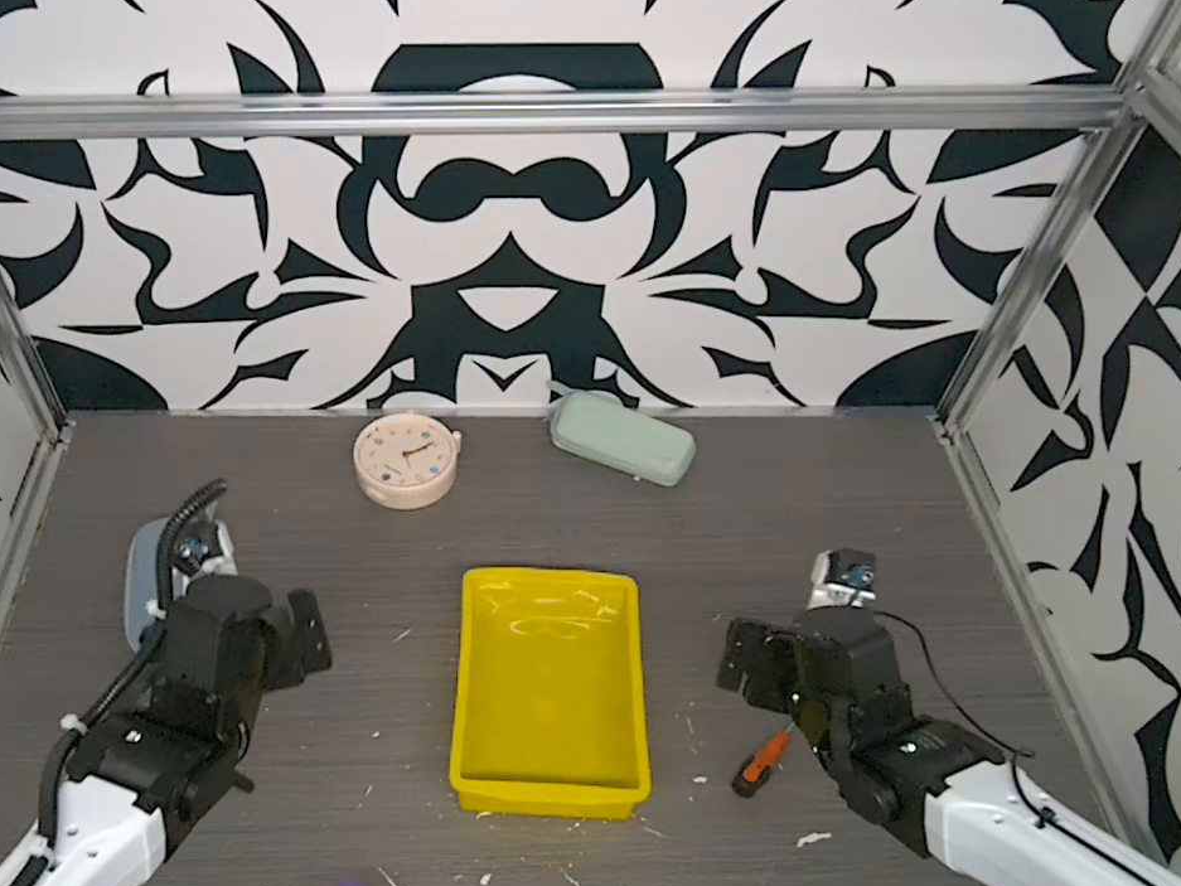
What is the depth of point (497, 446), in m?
1.20
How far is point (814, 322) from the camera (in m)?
1.18
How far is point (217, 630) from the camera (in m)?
0.59
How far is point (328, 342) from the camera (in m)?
1.20
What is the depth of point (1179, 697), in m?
0.90
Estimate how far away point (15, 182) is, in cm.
102.8
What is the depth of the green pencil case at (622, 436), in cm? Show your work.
Endpoints: (549, 407), (694, 465)
Physical size ≈ 19.9 cm
Size in pixels = √((694 − 549)² + (465 − 407)²) = 156 px
Focal length ≈ 960 px
Depth = focal length × physical size ÷ size in pixels = 960 × 19.9 ÷ 156 = 122.5 cm
